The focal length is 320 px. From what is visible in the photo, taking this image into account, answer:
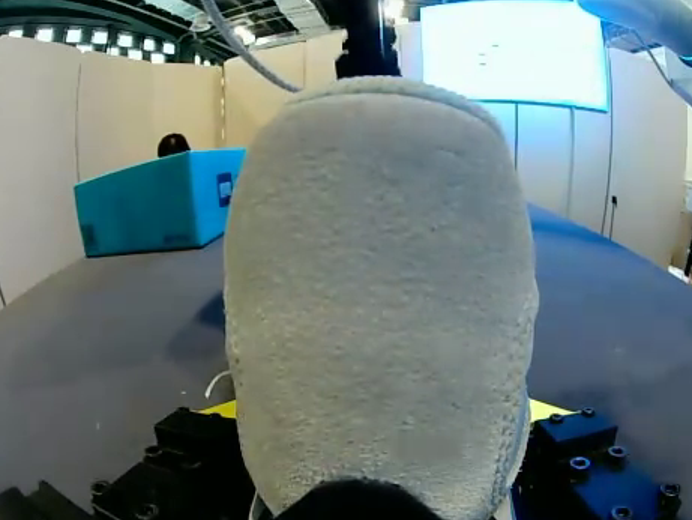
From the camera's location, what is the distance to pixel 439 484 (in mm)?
44

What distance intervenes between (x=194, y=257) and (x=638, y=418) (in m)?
0.474

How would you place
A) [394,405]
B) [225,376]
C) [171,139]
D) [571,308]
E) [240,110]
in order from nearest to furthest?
[394,405]
[225,376]
[571,308]
[171,139]
[240,110]

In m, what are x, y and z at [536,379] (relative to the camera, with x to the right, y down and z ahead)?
(0.103, 0.065, 0.142)

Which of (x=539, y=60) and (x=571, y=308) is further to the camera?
(x=539, y=60)

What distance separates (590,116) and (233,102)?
298.8cm

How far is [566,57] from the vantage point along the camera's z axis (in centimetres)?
108.4

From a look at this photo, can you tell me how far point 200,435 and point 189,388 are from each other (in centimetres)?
11.2

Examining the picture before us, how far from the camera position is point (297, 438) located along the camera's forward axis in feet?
0.157

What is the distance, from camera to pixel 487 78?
4.619 feet

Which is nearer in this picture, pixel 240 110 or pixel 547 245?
pixel 547 245

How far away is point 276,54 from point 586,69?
7.651ft

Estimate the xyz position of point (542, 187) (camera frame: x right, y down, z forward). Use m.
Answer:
(1.363, -0.535, 1.885)

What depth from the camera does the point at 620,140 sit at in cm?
158.9

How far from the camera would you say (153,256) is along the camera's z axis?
1.388 feet

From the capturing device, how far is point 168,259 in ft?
1.315

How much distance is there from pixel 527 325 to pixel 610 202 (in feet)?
8.653

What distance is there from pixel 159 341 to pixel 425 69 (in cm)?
194.7

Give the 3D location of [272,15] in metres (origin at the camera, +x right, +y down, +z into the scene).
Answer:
(-1.380, -4.052, 4.052)

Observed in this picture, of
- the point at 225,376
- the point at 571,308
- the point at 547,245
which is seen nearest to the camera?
the point at 225,376

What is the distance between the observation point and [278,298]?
50 mm

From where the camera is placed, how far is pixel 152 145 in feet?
6.778

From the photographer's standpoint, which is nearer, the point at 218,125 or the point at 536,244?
the point at 536,244
